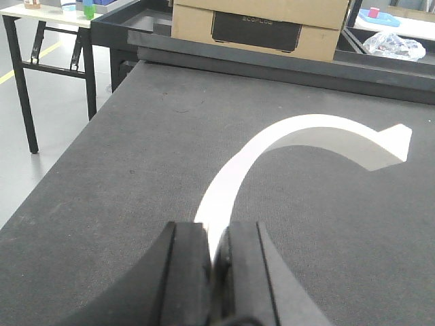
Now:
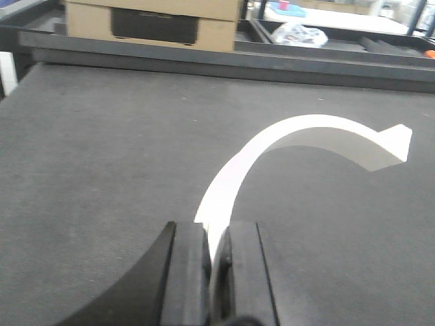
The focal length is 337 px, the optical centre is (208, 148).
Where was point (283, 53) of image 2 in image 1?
[381, 65]
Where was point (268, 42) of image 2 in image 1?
[361, 52]
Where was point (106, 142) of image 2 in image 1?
[208, 146]
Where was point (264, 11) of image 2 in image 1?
[355, 19]
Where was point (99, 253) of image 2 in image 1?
hidden
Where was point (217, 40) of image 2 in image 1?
[317, 48]
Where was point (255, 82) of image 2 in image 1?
[353, 95]
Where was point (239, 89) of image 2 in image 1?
[336, 101]
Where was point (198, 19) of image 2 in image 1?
[300, 26]
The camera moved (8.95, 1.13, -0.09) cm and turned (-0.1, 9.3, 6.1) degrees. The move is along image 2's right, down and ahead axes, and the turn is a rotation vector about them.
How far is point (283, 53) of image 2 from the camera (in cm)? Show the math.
Same point in image 1: (381, 65)
Lens distortion: small
With the camera's turn undone = (381, 65) rotated by (0.1, -9.3, -6.1) degrees = (308, 56)
Disparity in x = 308 - 283 = 25 px
Pixels from centre = 308 - 208 = 100 px
Depth = (focal length * move right - pixels from centre * move ahead) / disparity = (337 * 8.95 - 100 * (-0.09)) / 25 = (3016.15 - (-9)) / 25 = 3025.15 / 25 = 121.0 cm
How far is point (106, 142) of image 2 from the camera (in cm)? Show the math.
Same point in image 1: (208, 146)
Lens distortion: small
With the camera's turn undone = (208, 146) rotated by (0.1, -9.3, -6.1) degrees = (153, 148)
Disparity in x = 153 - 106 = 47 px
Pixels from centre = 153 - 208 = -55 px
Depth = (focal length * move right - pixels from centre * move ahead) / disparity = (337 * 8.95 - (-55) * (-0.09)) / 47 = (3016.15 - 4.95) / 47 = 3011.2 / 47 = 64.1 cm
